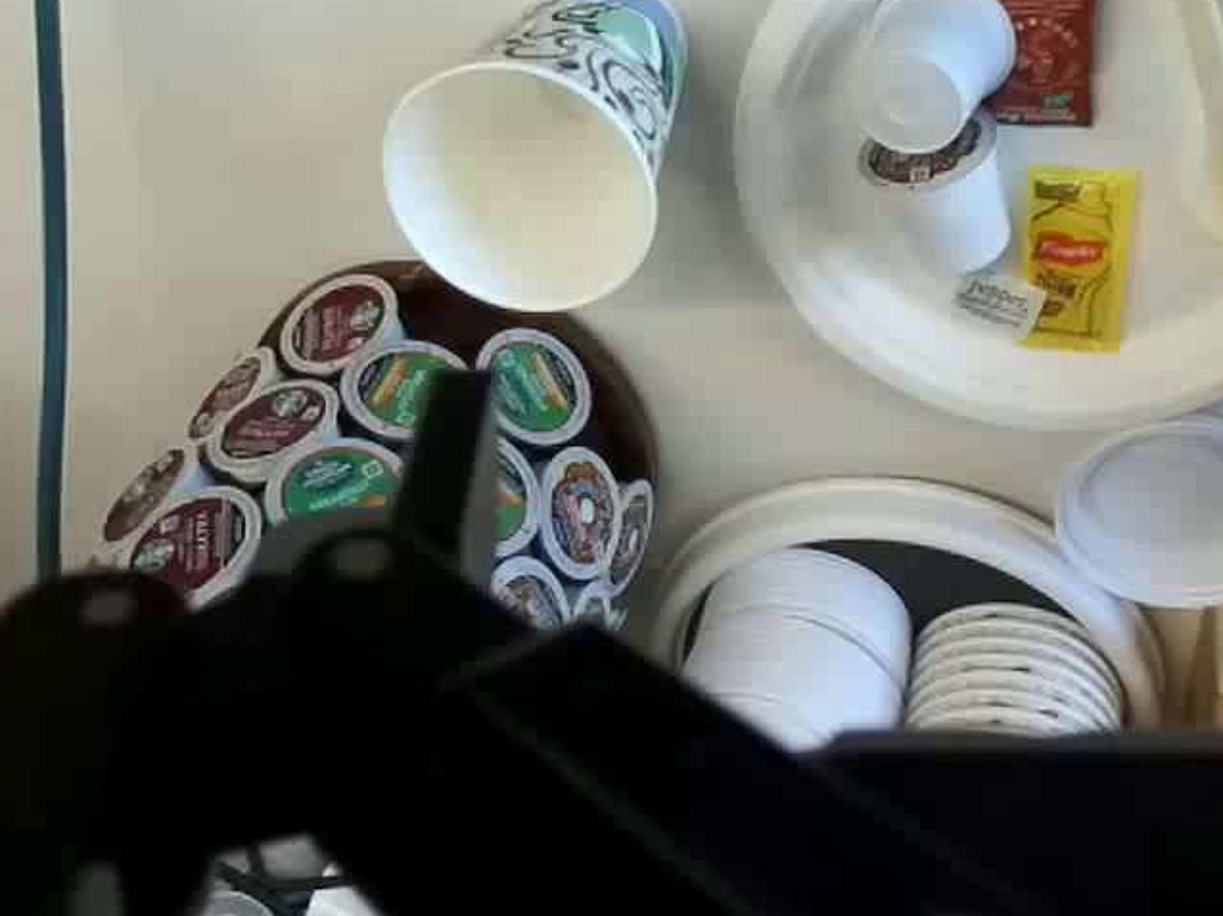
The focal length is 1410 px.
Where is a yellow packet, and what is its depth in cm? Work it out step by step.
Position in the image: (1080, 202)
Edge pixels: (1024, 255), (1129, 263)
Apparent size = sqrt((1129 - 1024)^2 + (263 - 255)^2) = 105 px
True size: about 3.7 cm
Distance = focal length * true size / apparent size = 1410 * 3.7 / 105 = 49.7 cm
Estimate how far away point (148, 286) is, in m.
0.661
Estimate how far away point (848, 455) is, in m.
0.605
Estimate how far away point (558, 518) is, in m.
0.542
